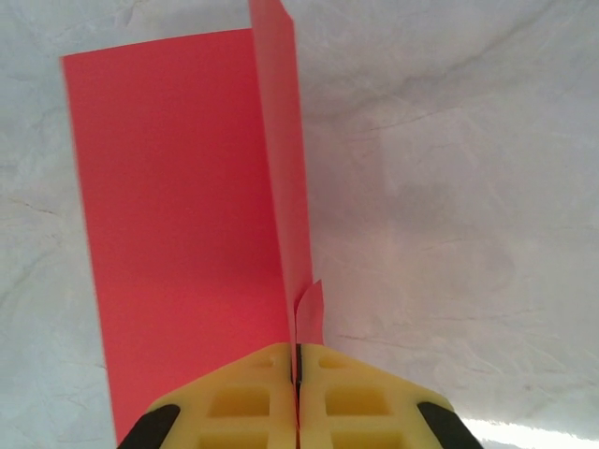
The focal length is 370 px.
The spot at pixel (52, 79) is at a depth of 8.9 inches.
The spot at pixel (93, 251) has a depth from the camera of 8.2 inches.
From the lens, the spot at pixel (349, 188) is about 6.8 inches away.
